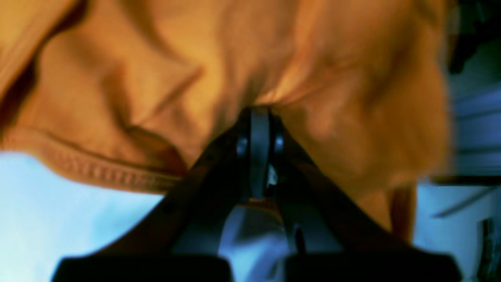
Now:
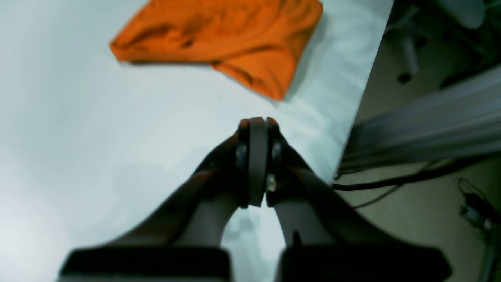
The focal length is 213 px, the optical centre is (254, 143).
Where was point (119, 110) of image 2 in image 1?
out of view
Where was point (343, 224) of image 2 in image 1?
on the gripper
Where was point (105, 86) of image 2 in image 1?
out of view
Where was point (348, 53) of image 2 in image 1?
out of view
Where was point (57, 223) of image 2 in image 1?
out of view
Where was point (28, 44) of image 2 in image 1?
out of view
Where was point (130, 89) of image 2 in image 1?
out of view
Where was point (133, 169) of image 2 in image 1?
out of view
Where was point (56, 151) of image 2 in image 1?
out of view
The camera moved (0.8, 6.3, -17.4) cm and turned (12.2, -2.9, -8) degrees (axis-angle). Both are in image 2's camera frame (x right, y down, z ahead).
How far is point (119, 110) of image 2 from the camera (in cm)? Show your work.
Same point in image 1: out of view, so can't triangulate
Depth ≈ 23.3 cm
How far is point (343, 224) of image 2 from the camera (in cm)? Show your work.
Same point in image 1: it moves with the camera, so can't triangulate
Depth ≈ 5.8 cm
